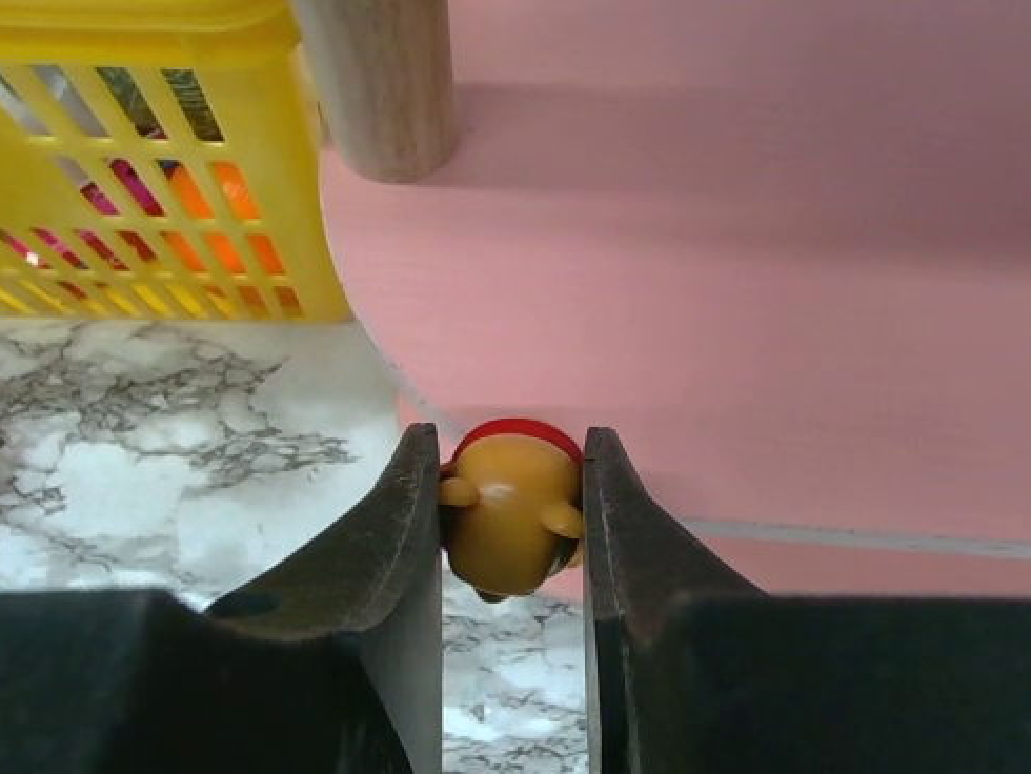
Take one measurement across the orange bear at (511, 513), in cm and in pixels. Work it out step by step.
Real size ≈ 2.9 cm
Edge pixels: (509, 419), (514, 596)
Apparent size = √((514 - 509)² + (596 - 419)²) = 177 px
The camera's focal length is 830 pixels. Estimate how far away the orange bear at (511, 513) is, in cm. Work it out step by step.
Distance from the camera = focal length × real size / apparent size = 830 × 2.9 / 177 = 13.6 cm
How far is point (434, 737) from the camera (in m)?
0.11
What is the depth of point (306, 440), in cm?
36.6
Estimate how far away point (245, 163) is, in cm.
23.3
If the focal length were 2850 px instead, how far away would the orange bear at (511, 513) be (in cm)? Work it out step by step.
Distance from the camera = focal length × real size / apparent size = 2850 × 2.9 / 177 = 46.7 cm
